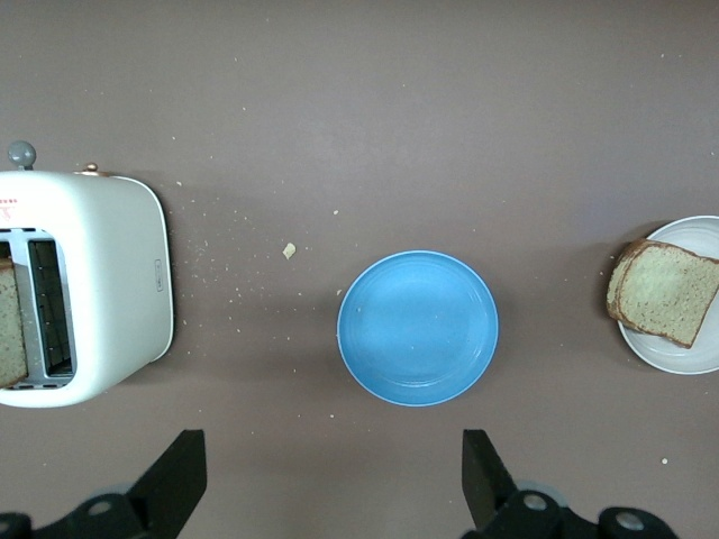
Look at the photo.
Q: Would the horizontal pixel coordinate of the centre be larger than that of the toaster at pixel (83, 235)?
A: yes
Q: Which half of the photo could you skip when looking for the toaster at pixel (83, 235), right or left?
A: right
